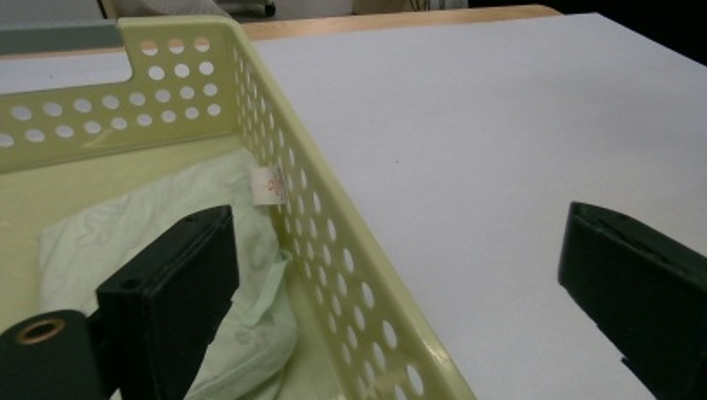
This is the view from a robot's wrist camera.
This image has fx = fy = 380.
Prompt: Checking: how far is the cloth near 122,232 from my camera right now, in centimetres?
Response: 18.2

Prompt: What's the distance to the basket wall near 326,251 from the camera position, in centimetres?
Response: 15.6

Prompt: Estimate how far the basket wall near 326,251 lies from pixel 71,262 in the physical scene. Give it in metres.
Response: 0.121

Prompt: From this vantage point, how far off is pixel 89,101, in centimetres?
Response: 23.0

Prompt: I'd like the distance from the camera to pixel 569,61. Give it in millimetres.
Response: 451

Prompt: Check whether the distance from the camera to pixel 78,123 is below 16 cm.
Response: no

